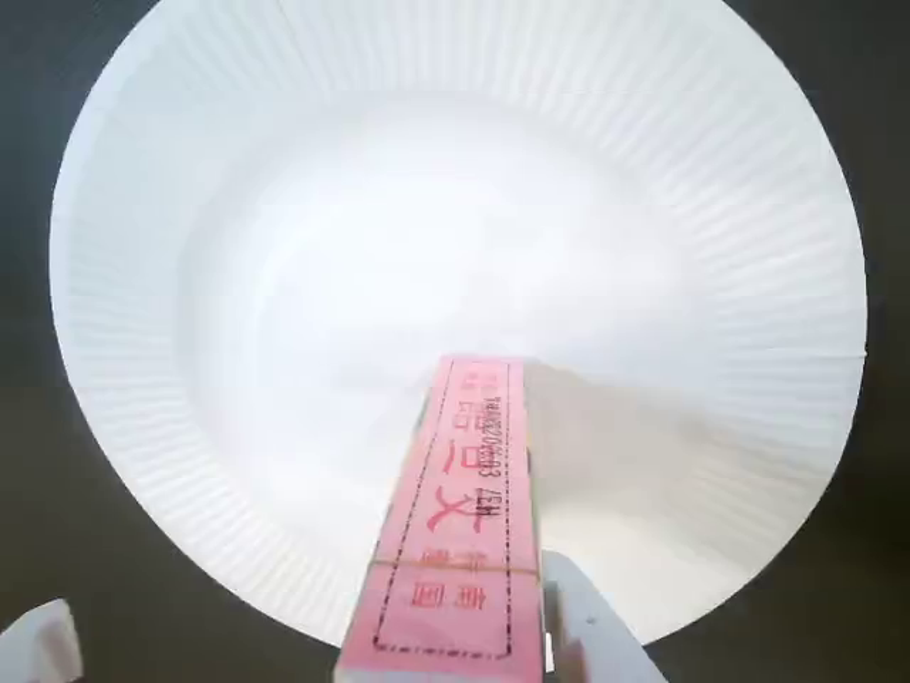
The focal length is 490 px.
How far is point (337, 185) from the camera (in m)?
0.11
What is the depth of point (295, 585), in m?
0.14
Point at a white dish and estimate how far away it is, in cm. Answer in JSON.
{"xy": [285, 171], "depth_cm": 10.7}
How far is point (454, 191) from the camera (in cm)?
10.6
